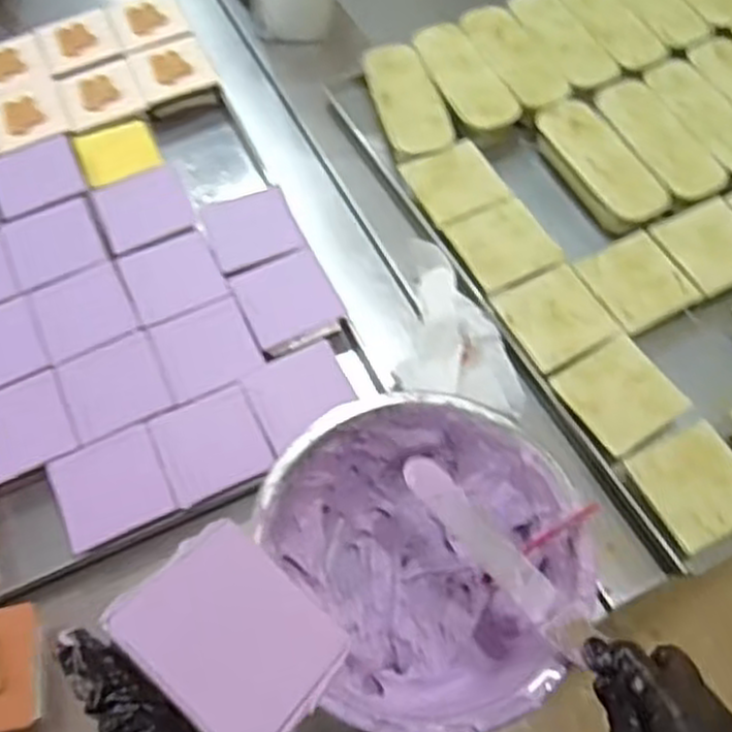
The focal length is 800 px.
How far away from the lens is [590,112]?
0.80m

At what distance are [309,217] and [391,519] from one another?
32.6cm

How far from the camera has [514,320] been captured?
69.8 centimetres

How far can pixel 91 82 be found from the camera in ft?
2.73

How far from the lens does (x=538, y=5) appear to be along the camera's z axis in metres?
0.86

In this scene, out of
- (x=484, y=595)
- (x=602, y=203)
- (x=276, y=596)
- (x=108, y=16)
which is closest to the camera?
(x=276, y=596)

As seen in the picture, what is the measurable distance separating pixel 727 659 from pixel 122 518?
3.330 ft

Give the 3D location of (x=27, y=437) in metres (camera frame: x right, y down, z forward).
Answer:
(-0.278, 0.058, 0.653)

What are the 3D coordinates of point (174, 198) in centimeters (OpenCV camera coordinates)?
(-19.1, -16.7, 79.1)

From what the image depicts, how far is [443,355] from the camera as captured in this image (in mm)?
685

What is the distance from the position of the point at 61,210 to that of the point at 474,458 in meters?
0.46

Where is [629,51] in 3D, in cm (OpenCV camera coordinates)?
(27.7, -33.2, 84.1)

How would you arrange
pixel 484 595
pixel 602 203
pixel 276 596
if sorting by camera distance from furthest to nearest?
pixel 602 203 > pixel 484 595 > pixel 276 596

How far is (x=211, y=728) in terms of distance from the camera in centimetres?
32.4

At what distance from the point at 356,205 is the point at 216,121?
0.605 feet

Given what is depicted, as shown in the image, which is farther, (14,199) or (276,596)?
(14,199)

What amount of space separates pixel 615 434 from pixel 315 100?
1.575ft

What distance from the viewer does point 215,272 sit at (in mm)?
727

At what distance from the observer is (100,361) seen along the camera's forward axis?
0.68m

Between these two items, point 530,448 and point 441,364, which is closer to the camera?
point 530,448

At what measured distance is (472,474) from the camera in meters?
0.62

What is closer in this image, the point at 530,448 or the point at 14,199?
the point at 530,448

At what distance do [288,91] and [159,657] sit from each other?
693 mm
